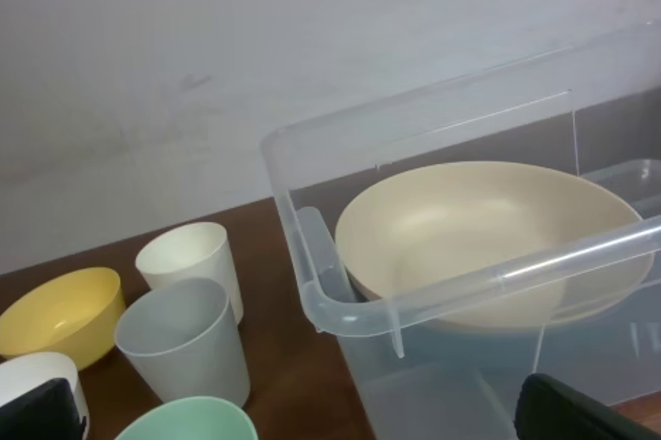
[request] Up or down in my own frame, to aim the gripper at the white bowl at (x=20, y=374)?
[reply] down
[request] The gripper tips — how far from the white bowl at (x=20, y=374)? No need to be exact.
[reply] approx 35 centimeters
